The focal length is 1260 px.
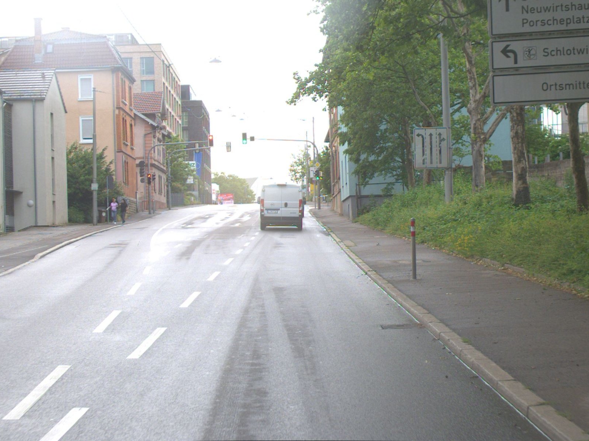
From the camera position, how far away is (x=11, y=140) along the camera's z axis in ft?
235

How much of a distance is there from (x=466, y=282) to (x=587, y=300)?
14.4 feet

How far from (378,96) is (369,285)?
41.2m

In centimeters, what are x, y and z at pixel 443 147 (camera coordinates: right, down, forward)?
(544, -264, 4595)

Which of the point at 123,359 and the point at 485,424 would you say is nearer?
the point at 485,424

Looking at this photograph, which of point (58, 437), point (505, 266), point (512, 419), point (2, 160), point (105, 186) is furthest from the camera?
point (105, 186)

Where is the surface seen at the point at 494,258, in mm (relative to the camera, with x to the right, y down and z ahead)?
(4160, 791, 26237)

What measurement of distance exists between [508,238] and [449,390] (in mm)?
17252

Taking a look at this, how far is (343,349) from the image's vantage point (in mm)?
13163

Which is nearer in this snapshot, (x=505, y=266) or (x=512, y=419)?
(x=512, y=419)

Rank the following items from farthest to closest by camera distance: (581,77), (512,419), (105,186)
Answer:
(105,186) > (581,77) > (512,419)

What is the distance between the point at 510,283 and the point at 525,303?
332cm

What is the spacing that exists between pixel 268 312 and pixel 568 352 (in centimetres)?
598

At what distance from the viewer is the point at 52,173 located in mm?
75605

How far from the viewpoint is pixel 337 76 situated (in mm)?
57243

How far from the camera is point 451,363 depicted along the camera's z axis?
11948mm

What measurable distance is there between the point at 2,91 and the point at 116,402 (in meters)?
62.8

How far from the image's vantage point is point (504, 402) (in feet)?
31.0

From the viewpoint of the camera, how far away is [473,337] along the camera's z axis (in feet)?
43.6

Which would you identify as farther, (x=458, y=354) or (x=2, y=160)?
(x=2, y=160)

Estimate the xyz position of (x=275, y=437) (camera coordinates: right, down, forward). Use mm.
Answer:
(-124, 1411, 8236)

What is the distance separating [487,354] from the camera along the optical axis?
1172 cm

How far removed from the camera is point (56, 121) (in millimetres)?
75747
